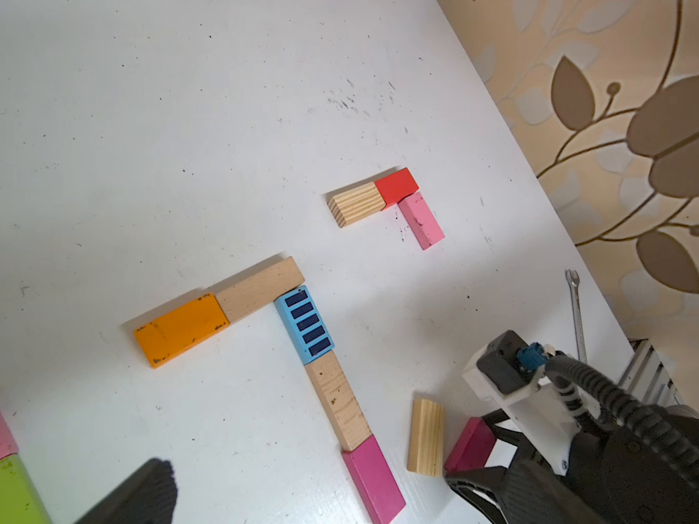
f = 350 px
Input: how far do the fingers have to go forward to get to the magenta end block
(Unit: cm) No need to be exact. Reply in plain English.
Output: It's 12cm.
Input: Which way and how far, horizontally and vertically, to line the fingers up with the magenta end block in cm? No need to be exact. Reply in plain English.
Output: It needs 2cm right and 17cm down.
